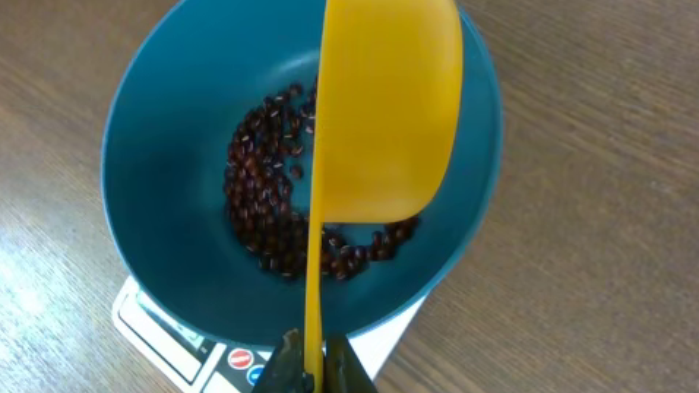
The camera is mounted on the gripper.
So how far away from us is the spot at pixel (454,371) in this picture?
About 250 millimetres from the camera.
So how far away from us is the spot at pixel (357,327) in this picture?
About 171 millimetres from the camera.
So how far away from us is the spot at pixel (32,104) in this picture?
About 356 millimetres from the camera.
